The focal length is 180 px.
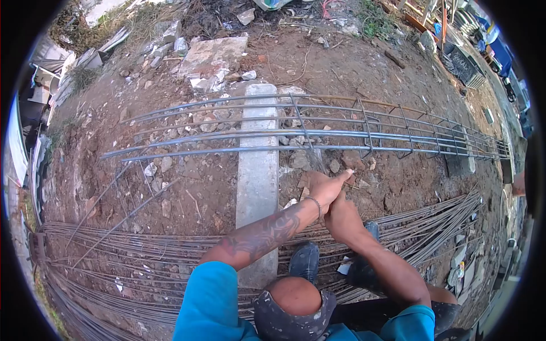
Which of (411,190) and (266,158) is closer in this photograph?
(266,158)

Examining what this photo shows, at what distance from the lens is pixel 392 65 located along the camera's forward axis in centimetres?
78.1

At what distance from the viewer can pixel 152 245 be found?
0.57m

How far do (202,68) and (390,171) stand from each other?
3.661ft

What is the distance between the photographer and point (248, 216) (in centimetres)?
41.0

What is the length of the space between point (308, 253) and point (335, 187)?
317mm

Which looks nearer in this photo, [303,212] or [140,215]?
[303,212]

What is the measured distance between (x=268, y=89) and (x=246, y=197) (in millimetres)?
330

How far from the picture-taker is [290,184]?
0.68 m

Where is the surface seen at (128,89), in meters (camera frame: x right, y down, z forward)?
(-1.053, -0.621, 0.825)

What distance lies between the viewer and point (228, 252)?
264mm

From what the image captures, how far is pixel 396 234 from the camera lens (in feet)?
1.88

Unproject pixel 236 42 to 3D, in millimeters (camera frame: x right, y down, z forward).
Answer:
(-218, -792, 817)

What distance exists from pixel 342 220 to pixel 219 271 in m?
0.23

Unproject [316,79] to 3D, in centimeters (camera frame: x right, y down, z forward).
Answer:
(21.5, -46.7, 75.0)

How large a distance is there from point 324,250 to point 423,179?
2.201ft

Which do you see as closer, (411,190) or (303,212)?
(303,212)

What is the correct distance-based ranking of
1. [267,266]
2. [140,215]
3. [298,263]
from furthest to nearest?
[140,215] > [298,263] > [267,266]

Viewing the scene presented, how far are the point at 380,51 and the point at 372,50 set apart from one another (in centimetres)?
9.8

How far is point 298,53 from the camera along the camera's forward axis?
79.2 cm

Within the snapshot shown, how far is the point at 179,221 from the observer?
2.081ft

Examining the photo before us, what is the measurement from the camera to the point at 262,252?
28.8cm

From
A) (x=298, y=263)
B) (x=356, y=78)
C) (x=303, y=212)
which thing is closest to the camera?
(x=303, y=212)
